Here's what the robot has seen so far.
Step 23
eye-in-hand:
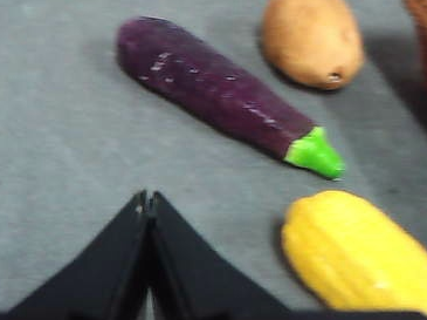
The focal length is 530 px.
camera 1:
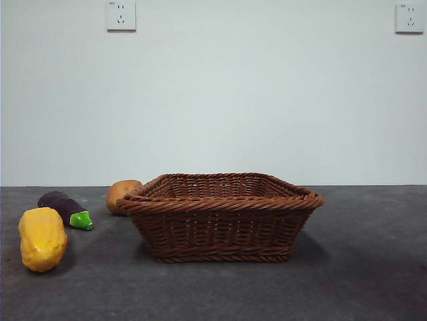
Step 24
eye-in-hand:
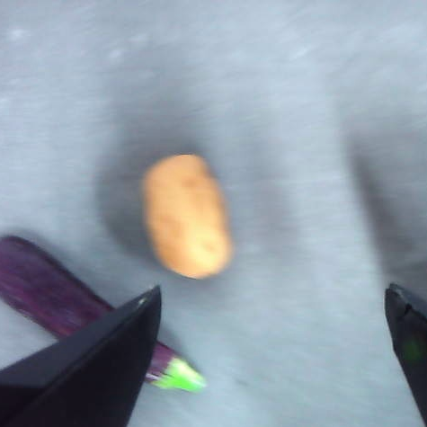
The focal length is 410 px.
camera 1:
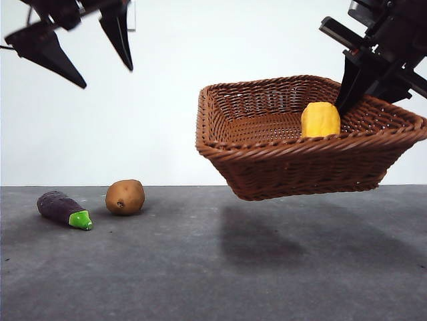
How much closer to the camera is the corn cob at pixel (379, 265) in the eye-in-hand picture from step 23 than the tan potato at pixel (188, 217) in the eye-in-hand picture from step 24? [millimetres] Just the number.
88
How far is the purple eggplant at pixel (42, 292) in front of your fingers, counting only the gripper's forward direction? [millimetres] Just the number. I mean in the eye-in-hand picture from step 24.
122
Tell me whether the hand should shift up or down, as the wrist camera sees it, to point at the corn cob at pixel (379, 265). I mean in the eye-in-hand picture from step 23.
down
